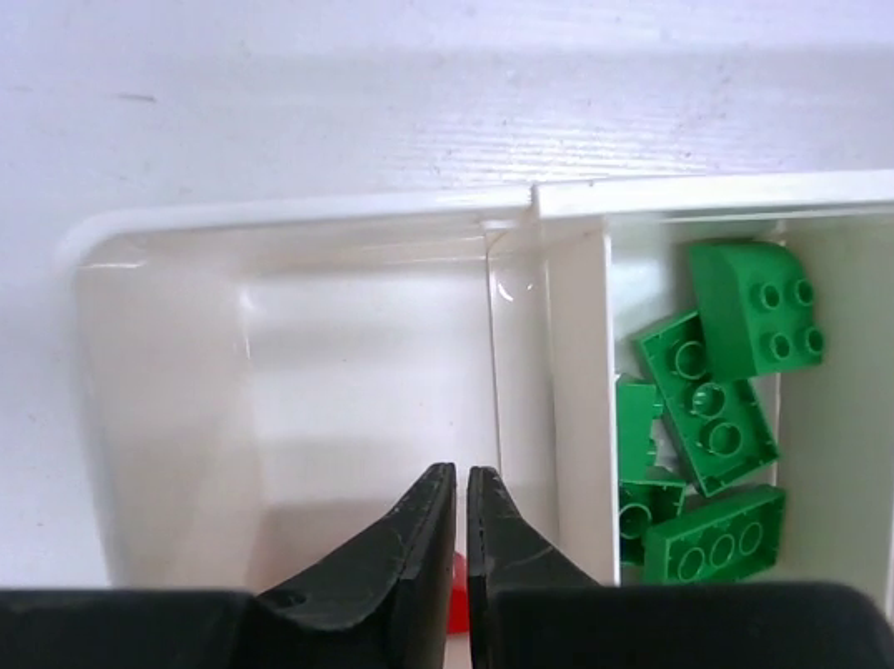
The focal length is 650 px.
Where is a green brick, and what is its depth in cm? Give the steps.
Location: (753, 287)
Endpoints: (744, 241), (771, 371)
Size in pixels = sqrt((771 - 744)^2 + (371 - 241)^2) = 133 px
Physical size: about 4.3 cm
Distance = focal length * physical size / size in pixels = 650 * 4.3 / 133 = 21.0 cm
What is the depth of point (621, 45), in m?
0.218
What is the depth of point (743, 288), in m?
0.204
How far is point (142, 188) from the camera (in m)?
0.206
